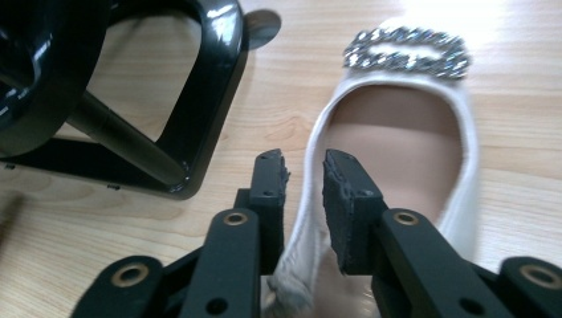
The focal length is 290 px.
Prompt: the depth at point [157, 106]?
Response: Around 23.6cm.

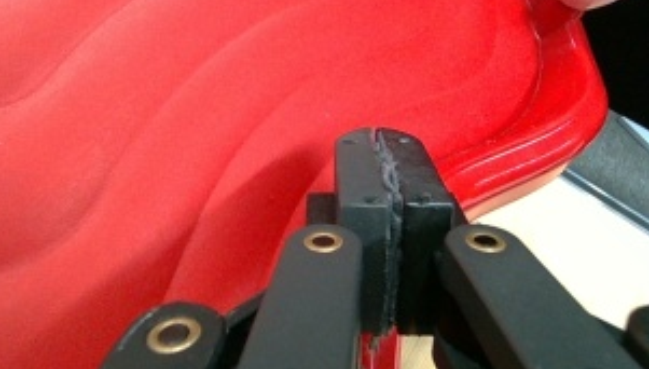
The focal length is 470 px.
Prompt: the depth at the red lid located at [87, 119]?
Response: Around 9.4cm.

